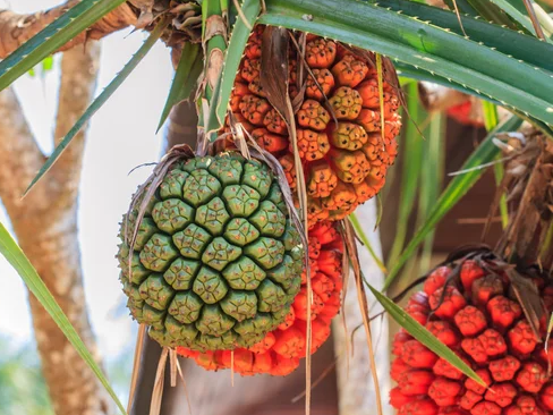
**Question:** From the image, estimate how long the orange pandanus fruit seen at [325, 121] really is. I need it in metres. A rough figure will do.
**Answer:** 0.2 meters

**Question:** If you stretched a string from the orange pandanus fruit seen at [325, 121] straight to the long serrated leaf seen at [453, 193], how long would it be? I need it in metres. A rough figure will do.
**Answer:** 0.4 meters

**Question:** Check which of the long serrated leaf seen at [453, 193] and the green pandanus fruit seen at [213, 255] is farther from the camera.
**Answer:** the long serrated leaf

